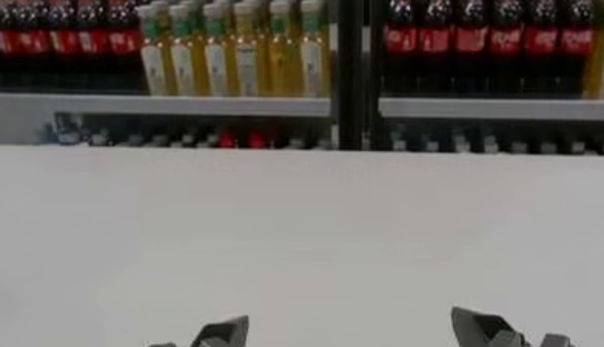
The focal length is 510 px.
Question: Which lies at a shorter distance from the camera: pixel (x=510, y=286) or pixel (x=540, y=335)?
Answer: pixel (x=540, y=335)

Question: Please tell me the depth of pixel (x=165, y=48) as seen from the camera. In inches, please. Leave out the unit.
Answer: 46.0

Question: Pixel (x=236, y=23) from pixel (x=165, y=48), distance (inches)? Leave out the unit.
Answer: 6.8

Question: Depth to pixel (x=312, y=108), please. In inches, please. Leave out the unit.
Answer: 44.3

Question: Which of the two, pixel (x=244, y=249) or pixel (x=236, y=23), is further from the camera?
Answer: pixel (x=236, y=23)

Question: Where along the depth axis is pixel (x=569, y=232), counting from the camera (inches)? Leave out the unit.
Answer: 16.9

